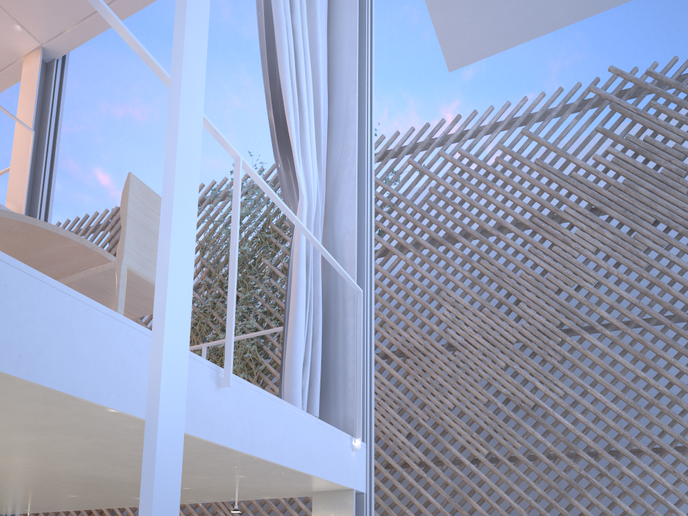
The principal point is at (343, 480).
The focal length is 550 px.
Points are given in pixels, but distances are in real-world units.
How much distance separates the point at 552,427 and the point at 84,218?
449 cm

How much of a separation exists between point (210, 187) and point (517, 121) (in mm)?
2416

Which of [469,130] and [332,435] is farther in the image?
[469,130]

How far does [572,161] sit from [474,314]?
1.13 meters

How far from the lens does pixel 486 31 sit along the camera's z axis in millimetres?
3076

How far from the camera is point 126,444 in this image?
115 centimetres

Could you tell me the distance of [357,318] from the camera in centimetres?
180

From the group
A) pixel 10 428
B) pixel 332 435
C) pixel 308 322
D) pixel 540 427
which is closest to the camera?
pixel 10 428

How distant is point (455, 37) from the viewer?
3.11 metres

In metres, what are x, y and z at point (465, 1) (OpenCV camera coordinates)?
(0.64, -2.52, 2.91)

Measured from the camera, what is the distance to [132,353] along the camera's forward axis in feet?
3.10

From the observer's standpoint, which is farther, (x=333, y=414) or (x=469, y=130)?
(x=469, y=130)

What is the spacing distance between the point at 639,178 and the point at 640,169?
0.07 meters

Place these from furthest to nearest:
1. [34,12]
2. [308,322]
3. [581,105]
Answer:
[581,105] → [34,12] → [308,322]

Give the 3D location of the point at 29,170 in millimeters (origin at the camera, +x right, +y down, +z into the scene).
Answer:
(-1591, -1567, 2801)

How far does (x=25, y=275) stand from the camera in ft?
2.55

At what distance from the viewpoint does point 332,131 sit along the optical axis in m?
1.98

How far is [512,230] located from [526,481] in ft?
5.38

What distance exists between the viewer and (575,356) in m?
4.39

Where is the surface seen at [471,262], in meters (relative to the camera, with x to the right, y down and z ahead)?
(0.83, -1.42, 3.61)

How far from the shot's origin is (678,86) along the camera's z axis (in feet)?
11.0

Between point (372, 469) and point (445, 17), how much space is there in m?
2.76

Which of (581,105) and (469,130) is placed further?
(469,130)
